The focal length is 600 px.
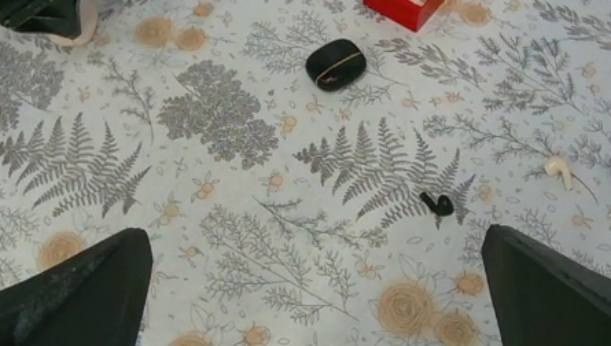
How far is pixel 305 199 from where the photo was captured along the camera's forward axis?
0.51 meters

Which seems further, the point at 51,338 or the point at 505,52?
the point at 505,52

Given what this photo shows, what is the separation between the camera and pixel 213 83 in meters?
0.57

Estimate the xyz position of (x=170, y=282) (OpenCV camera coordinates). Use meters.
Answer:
(-0.110, 0.089, 0.491)

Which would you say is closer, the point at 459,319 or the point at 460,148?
the point at 459,319

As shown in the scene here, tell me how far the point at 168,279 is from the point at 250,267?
69 mm

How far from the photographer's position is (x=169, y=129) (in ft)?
1.81

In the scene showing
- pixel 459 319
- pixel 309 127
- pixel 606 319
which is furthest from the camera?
pixel 309 127

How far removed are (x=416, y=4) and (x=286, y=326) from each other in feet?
1.02

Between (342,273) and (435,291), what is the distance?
0.07m

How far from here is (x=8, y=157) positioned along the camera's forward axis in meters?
0.56

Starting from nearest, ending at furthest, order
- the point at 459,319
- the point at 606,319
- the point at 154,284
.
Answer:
1. the point at 606,319
2. the point at 459,319
3. the point at 154,284

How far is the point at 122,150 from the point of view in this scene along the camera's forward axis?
0.55 metres

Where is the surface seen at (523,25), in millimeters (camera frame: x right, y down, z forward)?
(212, -143, 569)

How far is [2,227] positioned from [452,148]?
401 millimetres

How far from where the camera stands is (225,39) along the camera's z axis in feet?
1.94

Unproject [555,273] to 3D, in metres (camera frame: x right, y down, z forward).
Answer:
(0.045, 0.018, 0.105)

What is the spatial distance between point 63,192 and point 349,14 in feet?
1.05

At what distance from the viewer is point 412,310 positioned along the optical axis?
1.520 ft

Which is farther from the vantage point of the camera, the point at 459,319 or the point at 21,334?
the point at 459,319

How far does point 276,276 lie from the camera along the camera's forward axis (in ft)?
1.59

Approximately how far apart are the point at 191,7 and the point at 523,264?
55.2 cm

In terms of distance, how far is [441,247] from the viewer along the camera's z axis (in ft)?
1.58
